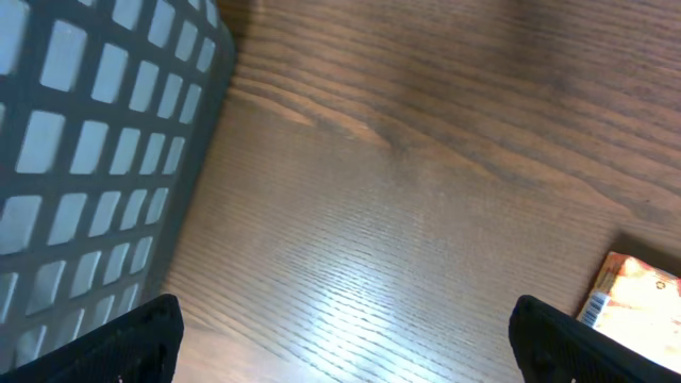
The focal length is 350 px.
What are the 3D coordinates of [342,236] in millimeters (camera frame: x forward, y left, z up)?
(258, 1, -33)

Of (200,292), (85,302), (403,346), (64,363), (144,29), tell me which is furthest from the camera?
(200,292)

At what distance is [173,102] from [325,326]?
0.187m

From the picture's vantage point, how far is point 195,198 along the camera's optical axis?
0.932 feet

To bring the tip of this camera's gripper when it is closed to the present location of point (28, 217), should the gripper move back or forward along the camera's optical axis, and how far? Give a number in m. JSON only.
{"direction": "forward", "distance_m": 0.049}

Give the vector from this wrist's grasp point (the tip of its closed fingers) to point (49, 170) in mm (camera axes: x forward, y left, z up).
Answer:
(51, 125, 43)

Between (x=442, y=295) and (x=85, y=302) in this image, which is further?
(x=442, y=295)

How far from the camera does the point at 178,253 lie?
0.946 ft

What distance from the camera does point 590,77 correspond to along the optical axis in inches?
8.71

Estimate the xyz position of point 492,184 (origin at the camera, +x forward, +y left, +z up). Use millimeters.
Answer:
(235, -101, 5)

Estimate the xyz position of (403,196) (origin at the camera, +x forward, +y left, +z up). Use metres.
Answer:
(0.248, -0.043, -0.003)

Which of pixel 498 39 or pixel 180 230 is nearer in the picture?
pixel 498 39

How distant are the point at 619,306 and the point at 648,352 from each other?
0.027 metres

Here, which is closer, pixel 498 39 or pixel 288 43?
pixel 498 39

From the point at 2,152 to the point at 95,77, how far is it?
1.84 inches

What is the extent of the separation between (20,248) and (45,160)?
1.58 inches

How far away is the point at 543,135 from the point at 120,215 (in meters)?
0.268

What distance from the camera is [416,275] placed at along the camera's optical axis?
0.246 meters

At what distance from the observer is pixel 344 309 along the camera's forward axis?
258mm

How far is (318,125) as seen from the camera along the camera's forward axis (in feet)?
0.857

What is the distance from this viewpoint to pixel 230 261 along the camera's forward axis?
278mm

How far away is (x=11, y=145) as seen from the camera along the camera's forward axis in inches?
5.06

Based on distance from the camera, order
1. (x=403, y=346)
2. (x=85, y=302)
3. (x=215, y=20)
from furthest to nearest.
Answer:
(x=403, y=346) > (x=215, y=20) > (x=85, y=302)

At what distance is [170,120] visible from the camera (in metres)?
0.212

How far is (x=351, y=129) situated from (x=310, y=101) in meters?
0.039

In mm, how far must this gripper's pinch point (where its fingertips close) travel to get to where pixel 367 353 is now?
182

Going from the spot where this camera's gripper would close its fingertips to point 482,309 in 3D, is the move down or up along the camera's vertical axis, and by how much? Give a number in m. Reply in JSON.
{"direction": "down", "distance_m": 0.047}
